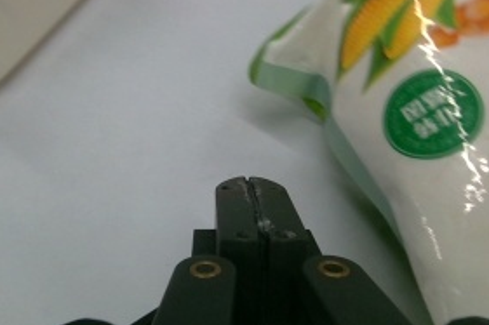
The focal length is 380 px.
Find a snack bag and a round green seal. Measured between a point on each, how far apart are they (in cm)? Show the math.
Snack bag: pixel (442, 75), depth ≈ 11.3 cm
Round green seal: pixel (434, 112), depth ≈ 11.4 cm
Difference across the image ≈ 1.1 cm
Depth difference = 11.4 - 11.3 = 0.1 cm
Total distance = √(difference across the image² + depth difference²) = √(1.1² + 0.1²) = 1.1 cm
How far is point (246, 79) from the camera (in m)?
0.17
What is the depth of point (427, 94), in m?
0.11
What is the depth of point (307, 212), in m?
0.14
